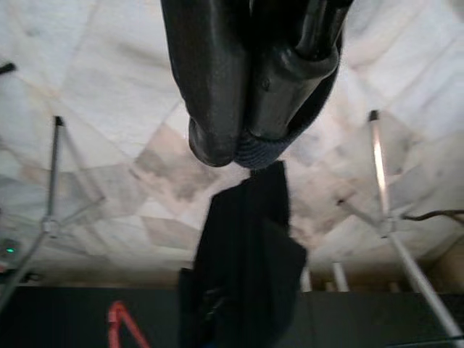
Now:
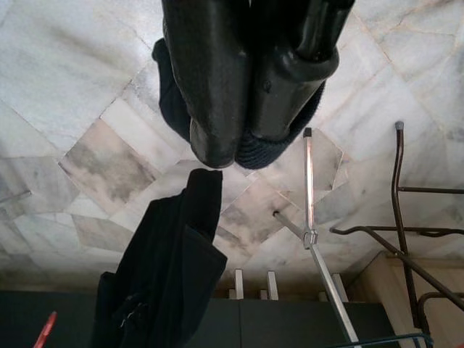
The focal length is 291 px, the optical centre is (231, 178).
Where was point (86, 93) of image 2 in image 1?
[151, 101]
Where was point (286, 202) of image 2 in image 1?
[351, 190]
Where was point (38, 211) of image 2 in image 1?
[113, 215]
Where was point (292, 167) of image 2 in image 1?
[357, 153]
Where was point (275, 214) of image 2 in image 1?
[340, 203]
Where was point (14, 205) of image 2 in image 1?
[93, 211]
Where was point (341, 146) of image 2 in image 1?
[412, 126]
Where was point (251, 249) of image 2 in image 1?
[316, 241]
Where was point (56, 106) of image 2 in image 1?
[125, 116]
